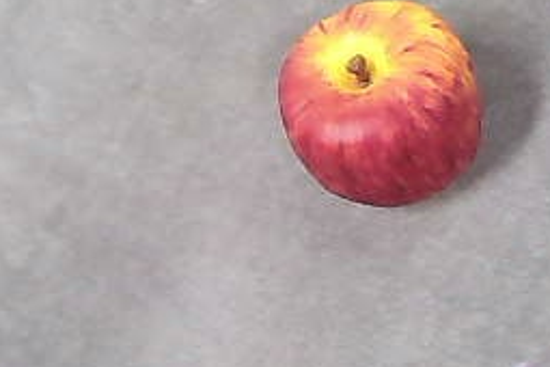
<question>Before the grasp: does the red apple fit within a 5cm grip aperture? (Y/N)</question>
<answer>N</answer>
<question>How far off is the red apple from whoever took this picture in cm?</question>
<answer>About 33.1cm</answer>
